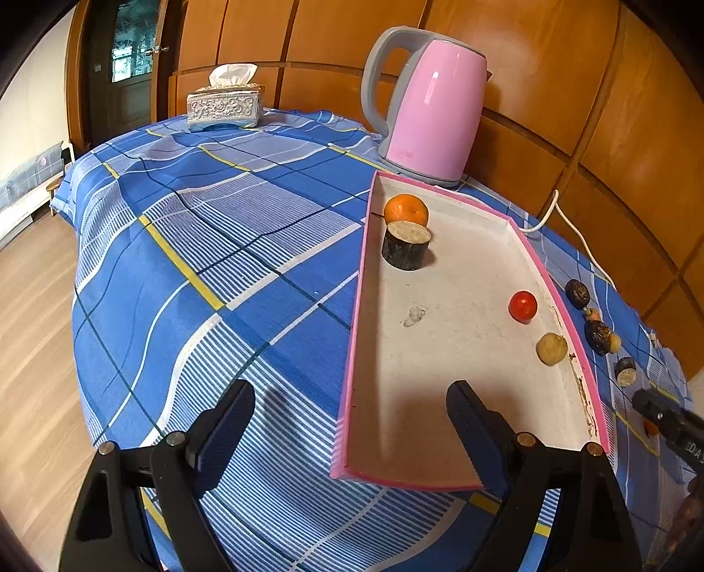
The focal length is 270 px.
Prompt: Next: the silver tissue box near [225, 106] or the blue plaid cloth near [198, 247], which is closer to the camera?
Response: blue plaid cloth

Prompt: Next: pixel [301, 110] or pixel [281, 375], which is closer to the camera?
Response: pixel [281, 375]

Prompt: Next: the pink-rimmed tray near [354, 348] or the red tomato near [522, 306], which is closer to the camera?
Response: pink-rimmed tray

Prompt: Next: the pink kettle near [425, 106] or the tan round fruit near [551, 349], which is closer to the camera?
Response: tan round fruit

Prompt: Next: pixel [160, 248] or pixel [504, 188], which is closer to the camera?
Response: pixel [160, 248]

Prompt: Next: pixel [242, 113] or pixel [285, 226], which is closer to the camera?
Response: pixel [285, 226]

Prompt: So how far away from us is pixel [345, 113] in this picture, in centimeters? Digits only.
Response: 56.4

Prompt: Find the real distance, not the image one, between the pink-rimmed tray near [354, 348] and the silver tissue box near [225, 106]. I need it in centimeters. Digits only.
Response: 60.1

